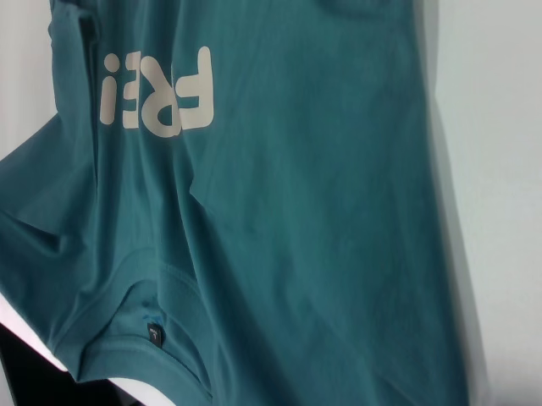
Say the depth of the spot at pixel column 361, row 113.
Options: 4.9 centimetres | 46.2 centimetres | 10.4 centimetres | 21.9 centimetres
21.9 centimetres
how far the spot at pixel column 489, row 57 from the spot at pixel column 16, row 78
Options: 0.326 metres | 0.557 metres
0.557 metres
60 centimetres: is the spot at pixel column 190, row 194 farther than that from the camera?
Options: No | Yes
No
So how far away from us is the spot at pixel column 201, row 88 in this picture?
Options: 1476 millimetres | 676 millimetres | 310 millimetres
310 millimetres
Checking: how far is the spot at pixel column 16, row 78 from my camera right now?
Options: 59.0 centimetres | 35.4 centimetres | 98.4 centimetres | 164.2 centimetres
59.0 centimetres
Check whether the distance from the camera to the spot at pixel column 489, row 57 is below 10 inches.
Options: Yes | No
Yes
